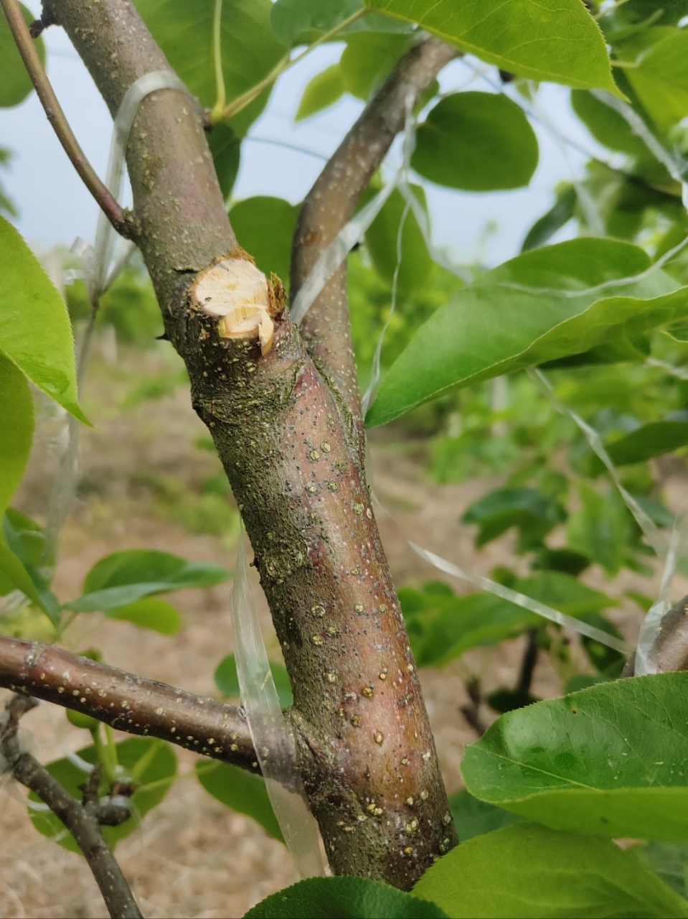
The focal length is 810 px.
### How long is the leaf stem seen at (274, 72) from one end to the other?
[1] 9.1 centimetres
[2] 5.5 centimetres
[2] 5.5 centimetres

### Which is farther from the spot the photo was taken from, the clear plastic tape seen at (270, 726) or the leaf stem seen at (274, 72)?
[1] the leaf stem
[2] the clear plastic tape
[1] the leaf stem

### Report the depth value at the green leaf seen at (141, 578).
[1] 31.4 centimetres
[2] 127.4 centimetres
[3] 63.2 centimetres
[1] 31.4 centimetres

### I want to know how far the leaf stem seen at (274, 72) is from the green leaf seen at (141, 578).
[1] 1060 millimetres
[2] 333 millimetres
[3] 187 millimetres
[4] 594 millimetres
[3] 187 millimetres

